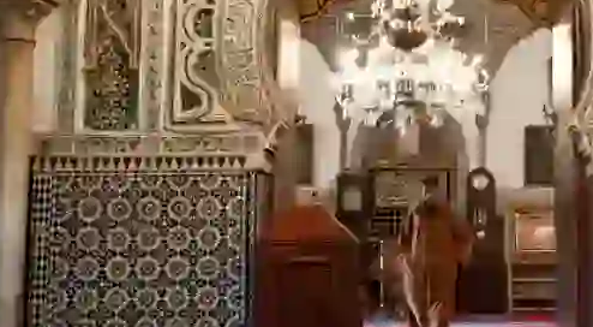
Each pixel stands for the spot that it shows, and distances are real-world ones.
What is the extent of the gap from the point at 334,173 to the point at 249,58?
7780 mm

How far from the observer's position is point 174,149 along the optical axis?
4462 millimetres

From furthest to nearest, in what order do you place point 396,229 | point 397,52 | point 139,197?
point 396,229 → point 397,52 → point 139,197

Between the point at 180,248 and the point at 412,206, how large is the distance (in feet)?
23.7

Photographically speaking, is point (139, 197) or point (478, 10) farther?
point (478, 10)

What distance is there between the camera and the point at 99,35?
456 centimetres

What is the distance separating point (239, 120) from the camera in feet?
14.7

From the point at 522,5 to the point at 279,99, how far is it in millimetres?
1305

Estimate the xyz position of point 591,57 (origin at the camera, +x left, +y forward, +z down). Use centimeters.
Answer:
(-116, 442, -42)

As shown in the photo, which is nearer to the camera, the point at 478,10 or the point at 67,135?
the point at 67,135

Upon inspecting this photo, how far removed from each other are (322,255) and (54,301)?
101cm

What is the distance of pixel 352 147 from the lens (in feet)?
39.9

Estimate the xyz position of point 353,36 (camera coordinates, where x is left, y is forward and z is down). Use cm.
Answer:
(-53, 1060, -117)

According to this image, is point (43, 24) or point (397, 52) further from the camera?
point (397, 52)

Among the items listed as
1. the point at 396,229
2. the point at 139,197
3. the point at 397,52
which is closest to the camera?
the point at 139,197

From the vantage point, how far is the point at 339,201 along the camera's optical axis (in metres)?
11.8

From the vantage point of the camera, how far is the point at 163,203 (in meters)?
4.44

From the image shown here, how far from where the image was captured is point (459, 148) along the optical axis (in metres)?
12.0

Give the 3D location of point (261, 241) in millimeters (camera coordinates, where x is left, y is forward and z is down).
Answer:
(129, 4425, 293)

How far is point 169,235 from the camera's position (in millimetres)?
4430

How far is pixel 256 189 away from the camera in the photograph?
442 cm

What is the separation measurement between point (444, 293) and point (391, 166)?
5.04m

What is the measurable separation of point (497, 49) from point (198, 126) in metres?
8.12
